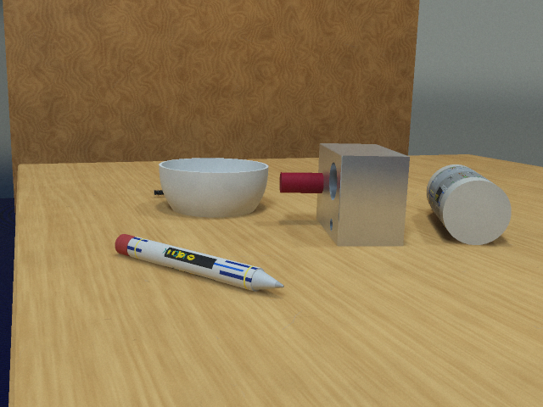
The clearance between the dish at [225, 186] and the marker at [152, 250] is 10.1 centimetres.
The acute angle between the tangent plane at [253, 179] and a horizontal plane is 87°.
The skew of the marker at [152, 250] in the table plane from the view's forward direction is 54°.
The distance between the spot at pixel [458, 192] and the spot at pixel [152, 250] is 21.4 centimetres.
